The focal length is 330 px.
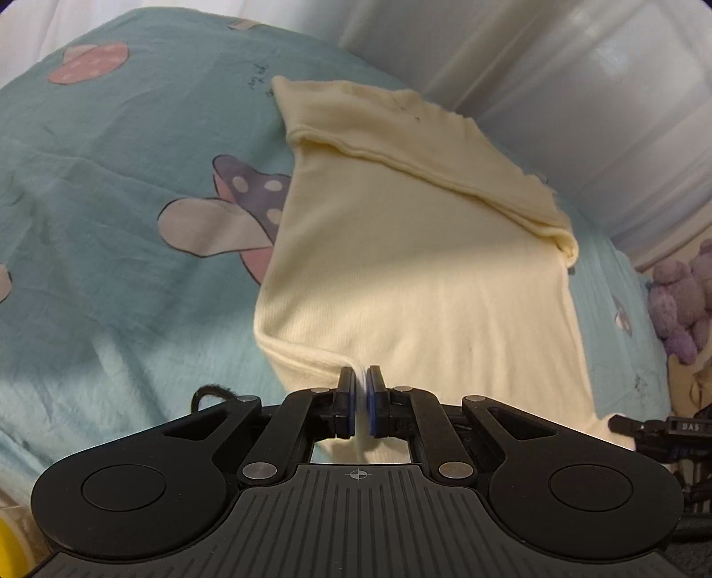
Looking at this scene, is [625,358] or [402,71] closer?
[625,358]

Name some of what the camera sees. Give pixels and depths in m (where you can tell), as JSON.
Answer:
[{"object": "teal bedsheet", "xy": [111, 249], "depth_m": 0.168}, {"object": "cream knit garment", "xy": [414, 275], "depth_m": 0.258}, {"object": "thin black cord", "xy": [209, 393]}, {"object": "purple plush toy", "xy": [681, 302]}]

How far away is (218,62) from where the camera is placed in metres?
0.32

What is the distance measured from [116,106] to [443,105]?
529 millimetres

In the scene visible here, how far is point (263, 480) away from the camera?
0.188 feet

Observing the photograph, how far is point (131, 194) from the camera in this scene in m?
0.19

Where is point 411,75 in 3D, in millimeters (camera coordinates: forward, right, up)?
(508, 95, 390)

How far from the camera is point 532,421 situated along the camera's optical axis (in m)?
0.08

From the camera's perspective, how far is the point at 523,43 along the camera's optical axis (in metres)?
0.41

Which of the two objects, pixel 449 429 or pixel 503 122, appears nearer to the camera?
pixel 449 429

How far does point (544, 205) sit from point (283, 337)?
1.480ft

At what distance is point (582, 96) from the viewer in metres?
0.47

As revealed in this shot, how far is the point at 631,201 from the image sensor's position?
24.86 inches

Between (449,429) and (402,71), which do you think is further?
(402,71)

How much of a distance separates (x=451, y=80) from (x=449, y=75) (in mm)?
11

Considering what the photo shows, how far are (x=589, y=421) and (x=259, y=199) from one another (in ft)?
1.25

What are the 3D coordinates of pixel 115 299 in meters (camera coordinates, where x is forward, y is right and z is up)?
(0.155, -0.139, -0.004)

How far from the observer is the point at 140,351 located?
0.15 m
